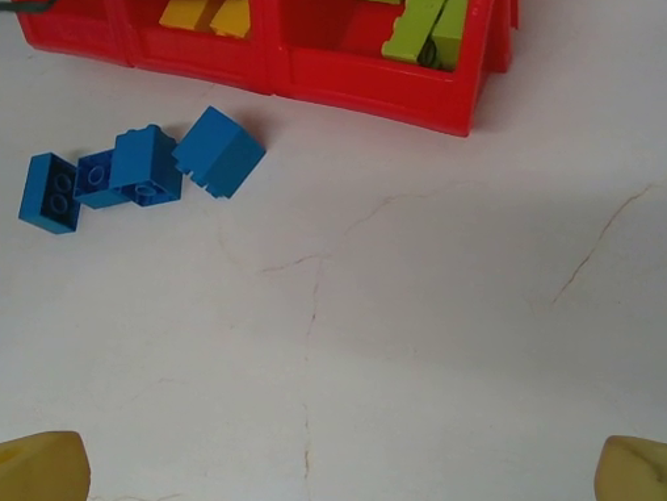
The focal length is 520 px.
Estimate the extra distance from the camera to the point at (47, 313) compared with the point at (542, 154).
0.087 m
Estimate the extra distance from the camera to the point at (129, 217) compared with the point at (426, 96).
0.098 m
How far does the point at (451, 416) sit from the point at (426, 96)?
0.156 m
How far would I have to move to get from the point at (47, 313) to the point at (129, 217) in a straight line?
0.088 m
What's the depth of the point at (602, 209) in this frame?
0.248 m
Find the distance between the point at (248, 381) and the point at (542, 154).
0.198 m
